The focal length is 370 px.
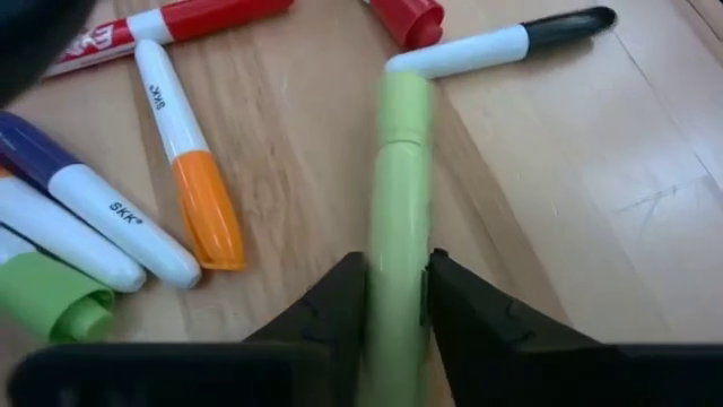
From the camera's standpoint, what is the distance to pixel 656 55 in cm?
13.6

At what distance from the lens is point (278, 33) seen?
0.431 feet

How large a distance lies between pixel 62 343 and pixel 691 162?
0.646 ft

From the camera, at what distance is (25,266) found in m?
0.092

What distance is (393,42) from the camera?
0.132 meters

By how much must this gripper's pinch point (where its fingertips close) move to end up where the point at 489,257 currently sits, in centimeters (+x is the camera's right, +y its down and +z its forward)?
(2.8, -0.4, 0.1)

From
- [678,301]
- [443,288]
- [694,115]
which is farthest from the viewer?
[694,115]

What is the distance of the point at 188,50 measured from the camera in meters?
0.128

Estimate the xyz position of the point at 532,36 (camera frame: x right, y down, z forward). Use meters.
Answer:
(0.058, -0.058, 0.125)

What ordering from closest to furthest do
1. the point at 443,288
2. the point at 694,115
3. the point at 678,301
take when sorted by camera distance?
the point at 443,288, the point at 678,301, the point at 694,115

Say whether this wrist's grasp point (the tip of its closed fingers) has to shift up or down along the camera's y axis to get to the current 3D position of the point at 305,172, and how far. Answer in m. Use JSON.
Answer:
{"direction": "up", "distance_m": 0.030}

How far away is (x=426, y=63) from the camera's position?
0.122 m

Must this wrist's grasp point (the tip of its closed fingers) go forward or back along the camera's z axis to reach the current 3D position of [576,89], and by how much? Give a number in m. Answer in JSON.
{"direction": "forward", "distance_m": 0.020}

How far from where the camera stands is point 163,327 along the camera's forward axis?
100 mm

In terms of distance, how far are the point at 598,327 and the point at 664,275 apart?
0.093 feet

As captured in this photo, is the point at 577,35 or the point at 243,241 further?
the point at 577,35

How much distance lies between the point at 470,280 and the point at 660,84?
11.5cm

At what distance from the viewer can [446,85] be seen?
0.128 meters

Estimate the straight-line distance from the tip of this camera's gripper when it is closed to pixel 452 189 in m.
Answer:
0.031

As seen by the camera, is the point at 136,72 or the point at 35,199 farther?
the point at 136,72

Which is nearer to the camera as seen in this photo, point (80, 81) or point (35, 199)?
point (35, 199)

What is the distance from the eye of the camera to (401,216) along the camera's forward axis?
0.319 ft

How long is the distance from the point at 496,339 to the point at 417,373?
0.034m

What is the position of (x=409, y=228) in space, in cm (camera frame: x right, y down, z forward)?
(1.2, 0.6, 9.7)

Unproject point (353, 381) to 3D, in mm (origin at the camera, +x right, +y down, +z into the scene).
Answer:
(-2, 38, 81)

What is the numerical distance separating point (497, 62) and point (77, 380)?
0.137m

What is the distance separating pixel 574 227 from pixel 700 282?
0.133ft
